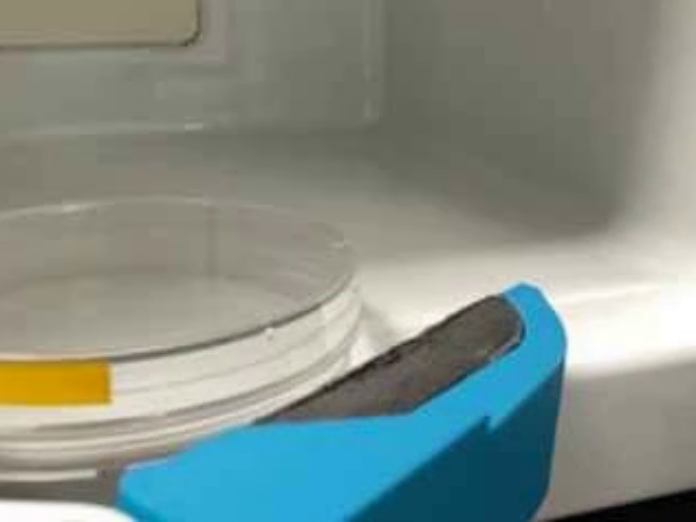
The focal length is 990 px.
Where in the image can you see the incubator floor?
(556,238)

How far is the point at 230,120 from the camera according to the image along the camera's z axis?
14.10 inches

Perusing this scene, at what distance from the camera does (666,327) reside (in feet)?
0.589

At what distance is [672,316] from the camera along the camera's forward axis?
0.601 feet

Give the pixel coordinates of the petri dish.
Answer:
(95, 371)

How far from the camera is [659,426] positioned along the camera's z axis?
17.7cm

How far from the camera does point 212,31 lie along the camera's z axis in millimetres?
345

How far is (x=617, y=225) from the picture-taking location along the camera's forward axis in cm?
23.2
